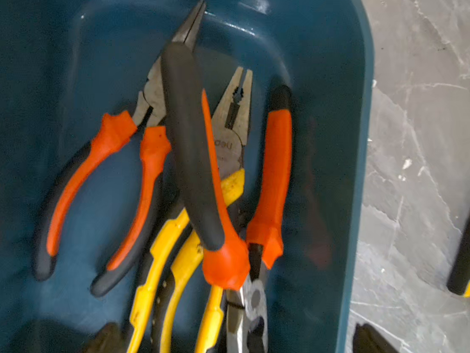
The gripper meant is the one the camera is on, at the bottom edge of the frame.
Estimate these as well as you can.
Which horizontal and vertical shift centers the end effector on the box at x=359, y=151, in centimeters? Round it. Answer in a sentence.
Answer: 6cm right and 4cm up should do it.
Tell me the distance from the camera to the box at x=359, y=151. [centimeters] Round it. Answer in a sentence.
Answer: That's 14cm.
